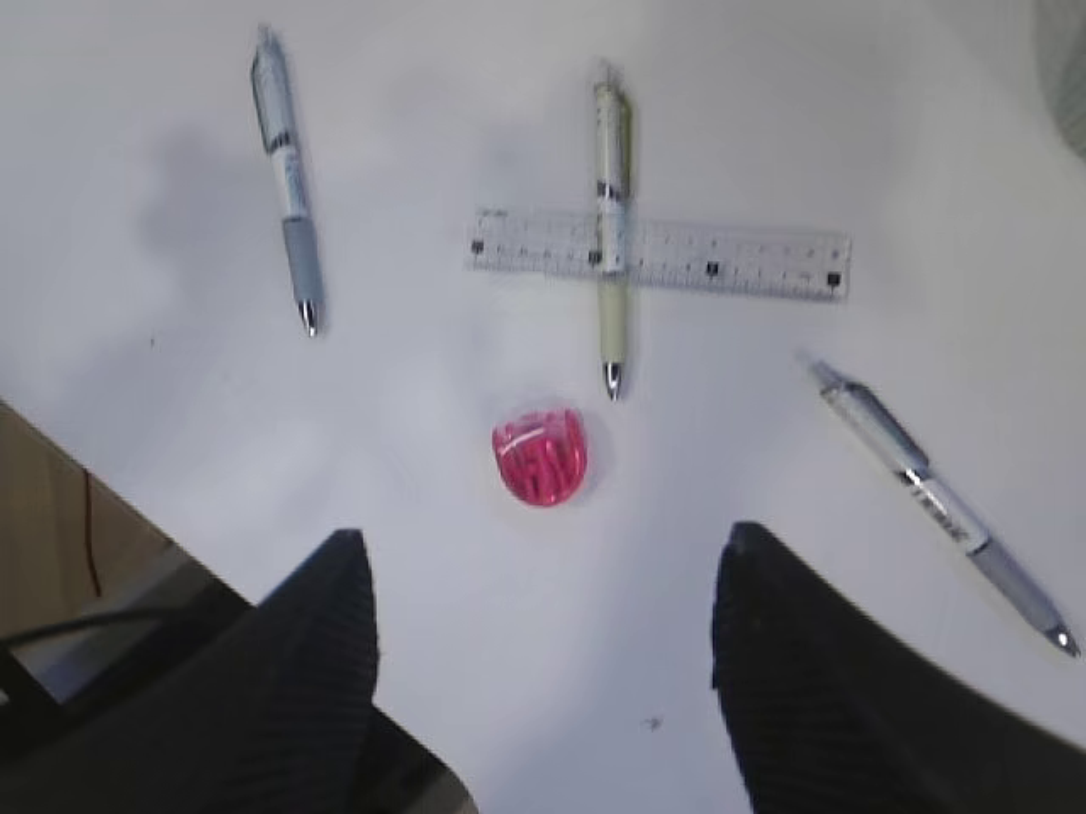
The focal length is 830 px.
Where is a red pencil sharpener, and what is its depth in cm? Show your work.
Location: (540, 450)
Edges: (534, 412), (548, 506)
Size in the image = √((548 − 534)² + (506 − 412)²) = 95 px
Real size ≈ 4.0 cm
Distance from the camera = focal length × real size / size in the image = 830 × 4.0 / 95 = 34.9 cm
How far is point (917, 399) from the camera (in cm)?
34.1
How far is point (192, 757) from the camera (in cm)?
6.6
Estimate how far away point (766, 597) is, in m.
0.10
